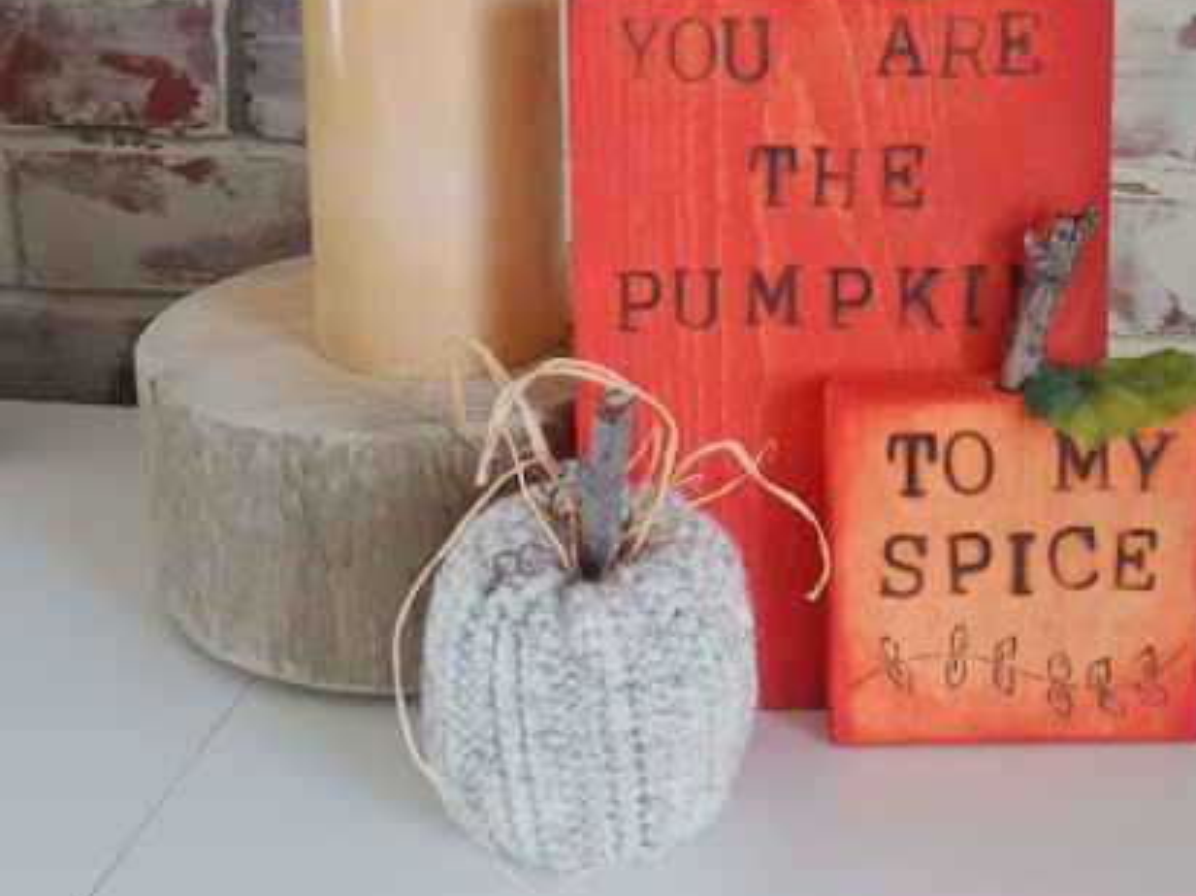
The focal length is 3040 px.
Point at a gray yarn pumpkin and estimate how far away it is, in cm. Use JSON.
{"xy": [589, 688], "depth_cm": 70.2}
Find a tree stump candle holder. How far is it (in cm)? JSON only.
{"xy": [295, 481], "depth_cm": 77.2}
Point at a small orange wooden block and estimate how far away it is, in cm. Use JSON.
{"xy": [1014, 571], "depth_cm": 76.0}
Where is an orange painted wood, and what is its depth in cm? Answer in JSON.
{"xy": [822, 213], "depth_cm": 75.7}
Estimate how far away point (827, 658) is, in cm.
77.8
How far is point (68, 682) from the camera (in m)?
0.804
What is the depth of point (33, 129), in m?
1.023
